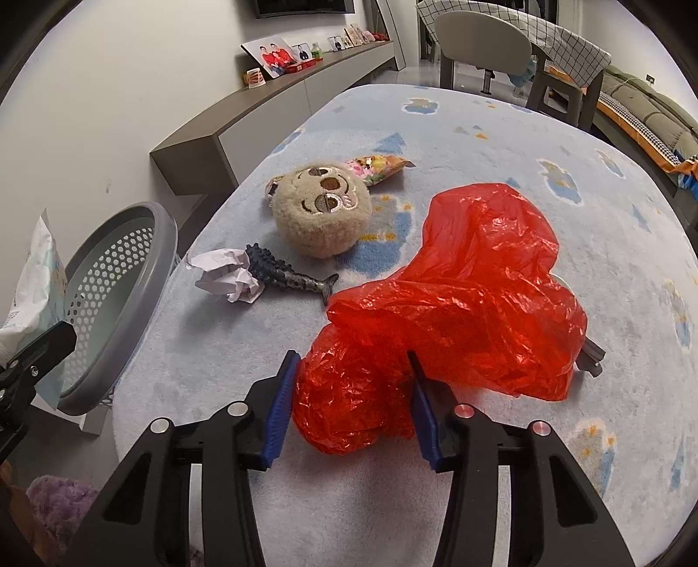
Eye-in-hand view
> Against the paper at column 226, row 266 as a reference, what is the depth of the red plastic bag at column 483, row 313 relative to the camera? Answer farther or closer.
Closer.
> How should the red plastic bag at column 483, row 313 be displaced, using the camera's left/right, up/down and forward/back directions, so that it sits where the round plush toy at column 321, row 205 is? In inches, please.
2 in to the left, 2 in up and 3 in forward.
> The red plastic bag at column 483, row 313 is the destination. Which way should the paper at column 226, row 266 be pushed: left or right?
Right.
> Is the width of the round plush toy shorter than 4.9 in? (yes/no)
Yes.
